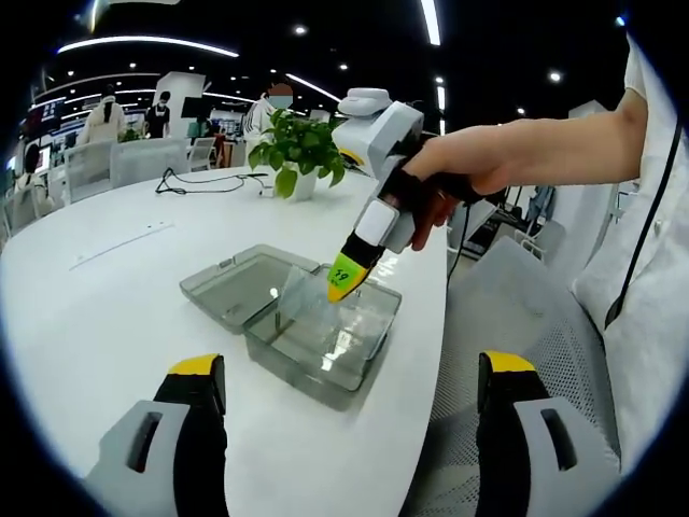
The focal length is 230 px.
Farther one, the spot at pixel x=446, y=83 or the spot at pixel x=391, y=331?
The spot at pixel x=446, y=83
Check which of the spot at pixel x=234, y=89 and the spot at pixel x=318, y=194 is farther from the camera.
The spot at pixel x=234, y=89
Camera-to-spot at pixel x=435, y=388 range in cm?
About 21.1 centimeters
